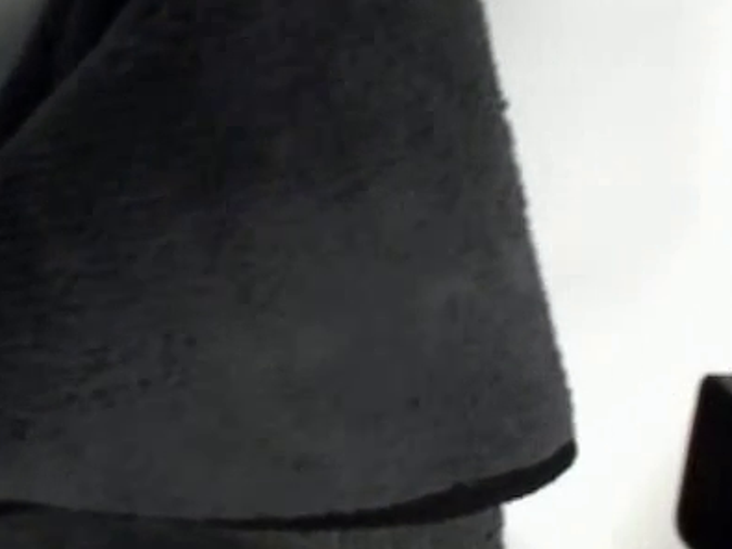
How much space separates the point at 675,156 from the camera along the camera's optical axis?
0.251m

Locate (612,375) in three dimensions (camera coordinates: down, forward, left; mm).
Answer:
(18, 263, -43)

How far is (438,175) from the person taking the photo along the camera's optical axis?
8.45 inches

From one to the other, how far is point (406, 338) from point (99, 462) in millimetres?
52

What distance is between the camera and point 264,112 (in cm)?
20.8

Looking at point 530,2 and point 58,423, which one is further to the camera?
point 530,2

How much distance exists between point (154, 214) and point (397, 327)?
0.042 meters

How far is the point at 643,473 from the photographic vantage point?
27.2cm

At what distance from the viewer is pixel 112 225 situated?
0.679 ft

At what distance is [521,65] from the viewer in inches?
9.44

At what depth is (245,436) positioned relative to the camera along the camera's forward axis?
216mm

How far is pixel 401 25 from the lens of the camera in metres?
0.208

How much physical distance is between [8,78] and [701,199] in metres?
0.122

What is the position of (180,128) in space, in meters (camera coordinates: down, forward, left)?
(-0.022, 0.206, 0.028)

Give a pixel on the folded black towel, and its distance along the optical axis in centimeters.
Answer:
[271, 221], 21.2 centimeters
